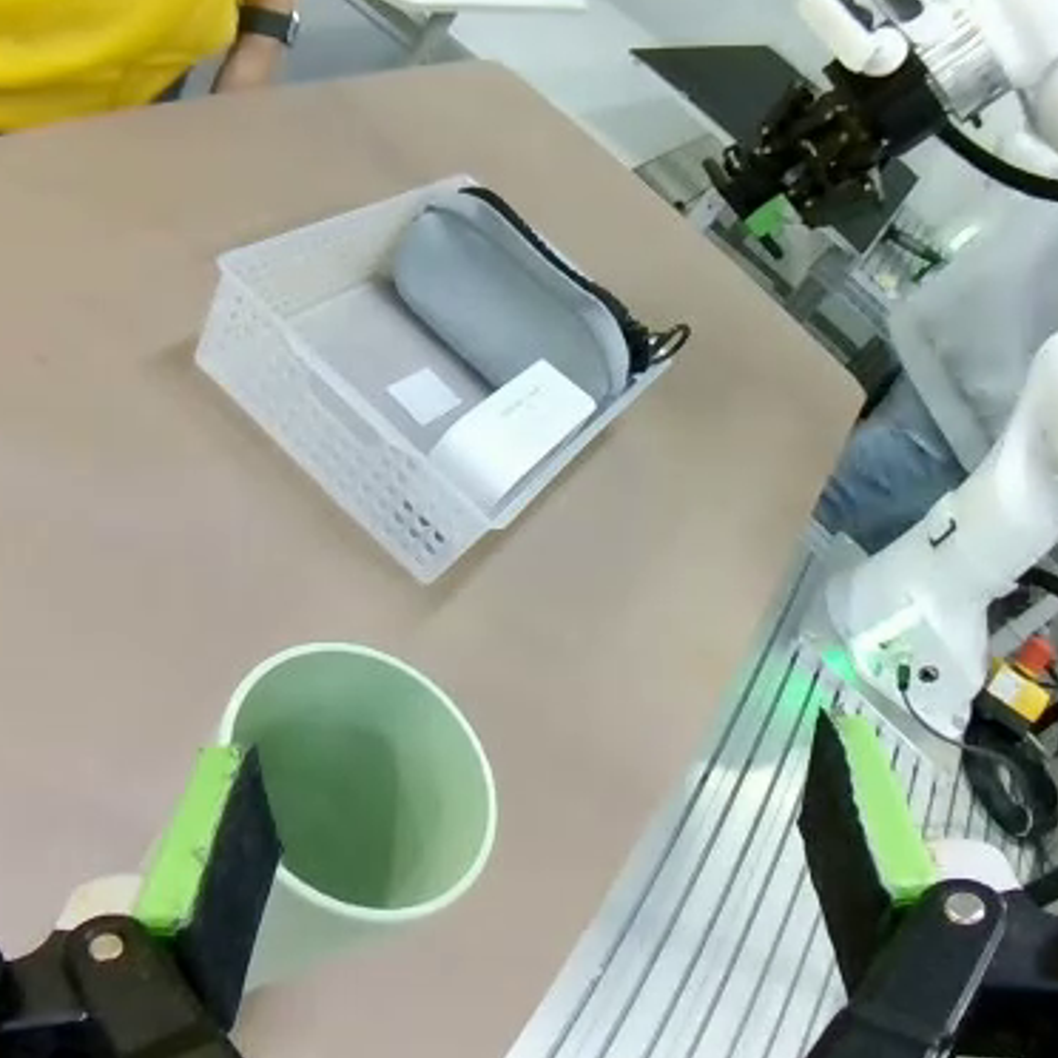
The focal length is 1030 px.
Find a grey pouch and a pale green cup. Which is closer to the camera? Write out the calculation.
Grey pouch: pixel (493, 288), depth ≈ 70.2 cm
Pale green cup: pixel (379, 783), depth ≈ 34.4 cm
Compare the depths: 34.4 < 70.2
Closer: pale green cup
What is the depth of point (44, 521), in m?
0.470
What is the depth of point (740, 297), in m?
1.084
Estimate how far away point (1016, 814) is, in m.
0.949
